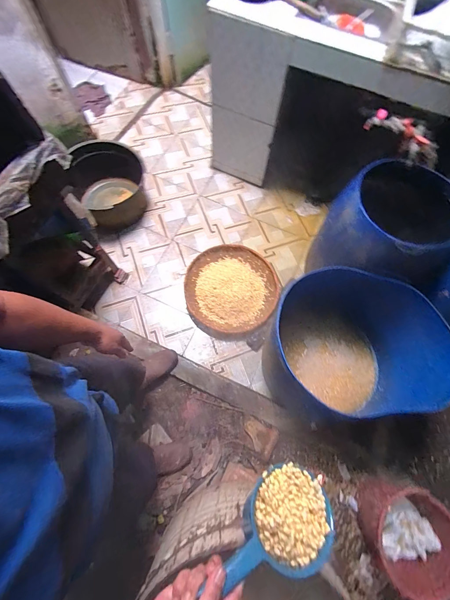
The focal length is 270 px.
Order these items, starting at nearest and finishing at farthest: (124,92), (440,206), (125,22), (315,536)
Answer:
1. (315,536)
2. (440,206)
3. (125,22)
4. (124,92)

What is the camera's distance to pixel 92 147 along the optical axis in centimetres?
156.8

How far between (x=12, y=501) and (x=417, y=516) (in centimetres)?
135.6

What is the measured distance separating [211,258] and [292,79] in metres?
0.98

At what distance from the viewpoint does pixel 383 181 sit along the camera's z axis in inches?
54.34

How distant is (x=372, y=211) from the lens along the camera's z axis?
58.88 inches

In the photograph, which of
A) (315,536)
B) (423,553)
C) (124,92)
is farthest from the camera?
(124,92)

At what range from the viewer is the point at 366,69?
1053mm

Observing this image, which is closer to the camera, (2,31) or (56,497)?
(56,497)

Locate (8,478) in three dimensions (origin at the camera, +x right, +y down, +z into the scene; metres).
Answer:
(-0.175, 0.144, 0.229)

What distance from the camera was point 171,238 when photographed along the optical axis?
1.73 metres

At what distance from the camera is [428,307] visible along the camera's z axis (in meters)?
1.11

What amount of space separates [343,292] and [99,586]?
1.58 meters

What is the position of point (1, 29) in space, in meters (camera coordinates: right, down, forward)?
(-0.880, -1.070, 1.034)

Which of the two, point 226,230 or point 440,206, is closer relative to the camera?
point 440,206

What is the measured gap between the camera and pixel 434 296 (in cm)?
112.3

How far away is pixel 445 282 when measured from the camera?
1103mm

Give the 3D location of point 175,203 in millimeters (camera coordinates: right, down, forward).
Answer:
(-335, -668, 1820)

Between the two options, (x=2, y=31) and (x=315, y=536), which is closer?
(x=315, y=536)

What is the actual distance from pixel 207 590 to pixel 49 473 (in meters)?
0.28

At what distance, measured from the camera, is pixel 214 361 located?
1490mm

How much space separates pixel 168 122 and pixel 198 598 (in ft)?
7.97

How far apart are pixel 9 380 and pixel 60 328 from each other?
0.24m
